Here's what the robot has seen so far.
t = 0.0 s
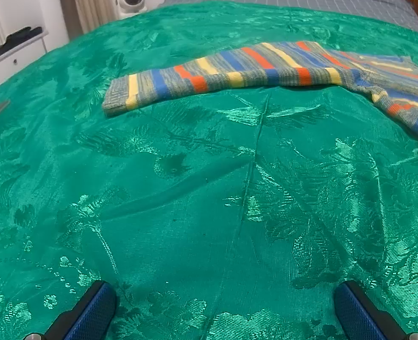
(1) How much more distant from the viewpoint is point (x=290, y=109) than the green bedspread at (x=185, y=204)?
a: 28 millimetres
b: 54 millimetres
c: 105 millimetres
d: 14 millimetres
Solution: b
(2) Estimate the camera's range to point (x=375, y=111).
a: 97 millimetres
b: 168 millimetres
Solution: b
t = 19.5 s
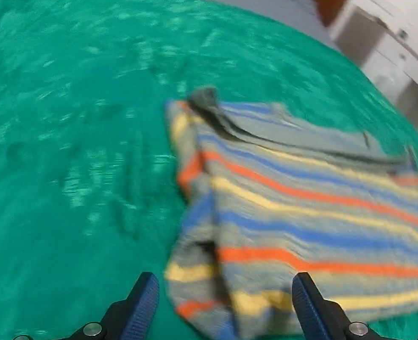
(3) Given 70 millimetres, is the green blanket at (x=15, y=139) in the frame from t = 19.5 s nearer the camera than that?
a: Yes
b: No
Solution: b
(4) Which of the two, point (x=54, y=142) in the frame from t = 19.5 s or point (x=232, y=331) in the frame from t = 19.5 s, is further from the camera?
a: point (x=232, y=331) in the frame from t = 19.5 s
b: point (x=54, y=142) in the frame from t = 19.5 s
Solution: b
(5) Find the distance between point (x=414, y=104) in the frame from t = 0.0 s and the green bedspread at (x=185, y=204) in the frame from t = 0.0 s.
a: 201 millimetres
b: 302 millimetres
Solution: a
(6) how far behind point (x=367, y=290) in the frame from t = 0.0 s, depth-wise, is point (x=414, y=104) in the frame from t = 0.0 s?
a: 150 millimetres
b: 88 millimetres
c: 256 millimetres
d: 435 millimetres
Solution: b
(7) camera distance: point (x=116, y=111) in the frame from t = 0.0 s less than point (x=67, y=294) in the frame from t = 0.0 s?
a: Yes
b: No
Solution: b
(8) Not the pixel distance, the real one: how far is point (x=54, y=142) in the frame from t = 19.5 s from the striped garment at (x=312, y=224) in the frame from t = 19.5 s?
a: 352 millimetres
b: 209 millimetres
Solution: b
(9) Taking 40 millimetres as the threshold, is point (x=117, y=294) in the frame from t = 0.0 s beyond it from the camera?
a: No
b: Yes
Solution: b
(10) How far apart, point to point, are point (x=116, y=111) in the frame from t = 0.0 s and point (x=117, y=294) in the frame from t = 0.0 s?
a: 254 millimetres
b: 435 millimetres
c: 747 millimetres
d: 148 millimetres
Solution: d
